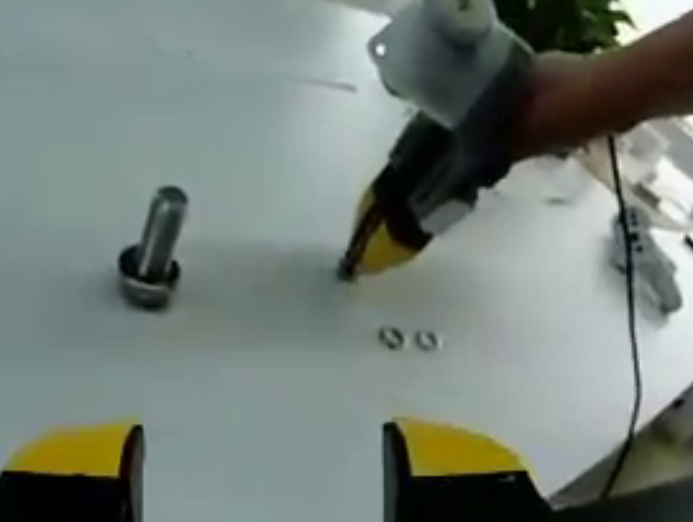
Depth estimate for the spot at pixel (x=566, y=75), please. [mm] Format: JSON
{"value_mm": 282}
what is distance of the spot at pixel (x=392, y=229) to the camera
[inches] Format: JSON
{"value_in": 13.8}
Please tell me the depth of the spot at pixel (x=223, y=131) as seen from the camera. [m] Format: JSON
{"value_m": 0.485}
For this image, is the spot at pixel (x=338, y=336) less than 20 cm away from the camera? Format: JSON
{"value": false}
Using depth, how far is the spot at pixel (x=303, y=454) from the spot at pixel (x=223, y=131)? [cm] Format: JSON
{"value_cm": 32.5}
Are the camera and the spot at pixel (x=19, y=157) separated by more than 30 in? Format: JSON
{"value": false}
